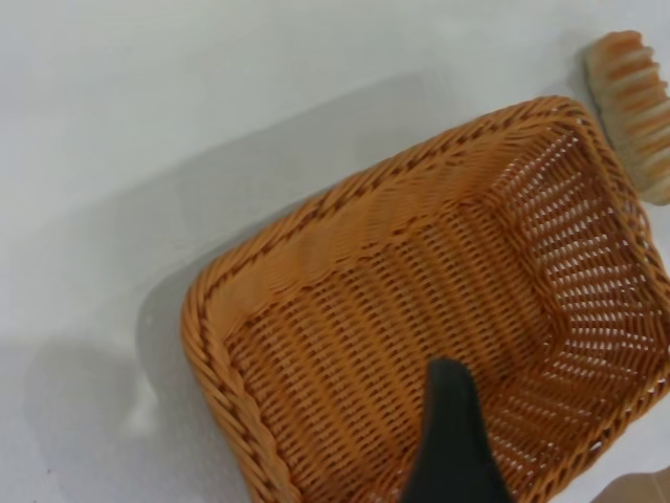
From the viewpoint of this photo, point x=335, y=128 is 445 millimetres away.
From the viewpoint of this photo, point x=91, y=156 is 374 millimetres away.
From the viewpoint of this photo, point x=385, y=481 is 87 millimetres away.
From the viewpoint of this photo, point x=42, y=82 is 370 millimetres away.
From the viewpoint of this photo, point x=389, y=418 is 407 millimetres away.
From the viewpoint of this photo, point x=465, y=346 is 442 millimetres away.
